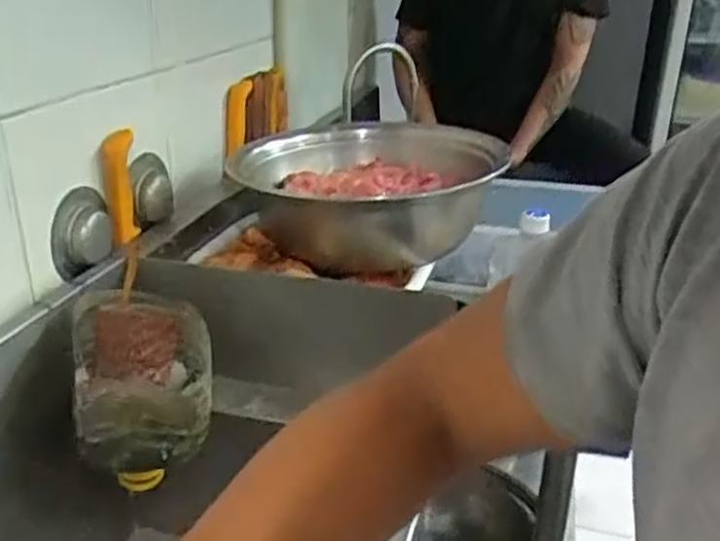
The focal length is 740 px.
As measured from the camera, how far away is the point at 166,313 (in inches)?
29.99

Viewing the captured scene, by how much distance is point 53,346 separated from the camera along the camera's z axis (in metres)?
0.725

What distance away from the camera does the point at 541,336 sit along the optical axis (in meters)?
0.330

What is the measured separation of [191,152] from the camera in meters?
1.060

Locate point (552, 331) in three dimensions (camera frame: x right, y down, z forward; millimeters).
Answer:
(85, 27, 328)

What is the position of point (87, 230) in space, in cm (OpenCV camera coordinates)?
(-30.3, -4.5, 82.5)

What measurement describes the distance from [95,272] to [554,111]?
1112mm

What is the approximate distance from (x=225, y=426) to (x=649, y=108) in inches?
62.37

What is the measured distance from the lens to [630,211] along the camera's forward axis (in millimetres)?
303

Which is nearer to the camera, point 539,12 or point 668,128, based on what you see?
point 539,12

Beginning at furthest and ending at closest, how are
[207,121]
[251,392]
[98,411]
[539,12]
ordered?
1. [539,12]
2. [207,121]
3. [251,392]
4. [98,411]

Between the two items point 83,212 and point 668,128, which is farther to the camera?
point 668,128

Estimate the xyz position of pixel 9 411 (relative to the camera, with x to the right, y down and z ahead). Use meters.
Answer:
(-0.332, 0.133, 0.704)

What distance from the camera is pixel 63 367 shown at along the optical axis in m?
0.743

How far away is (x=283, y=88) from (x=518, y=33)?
22.56 inches

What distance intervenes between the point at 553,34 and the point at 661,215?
1.403 meters

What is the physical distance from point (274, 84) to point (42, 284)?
497 mm

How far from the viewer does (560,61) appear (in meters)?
1.552

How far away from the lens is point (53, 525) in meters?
0.810

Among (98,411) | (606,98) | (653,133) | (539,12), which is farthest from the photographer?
(653,133)

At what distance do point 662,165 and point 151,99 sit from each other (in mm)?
735

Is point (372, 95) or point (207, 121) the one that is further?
point (372, 95)

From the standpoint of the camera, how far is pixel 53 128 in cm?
80.8
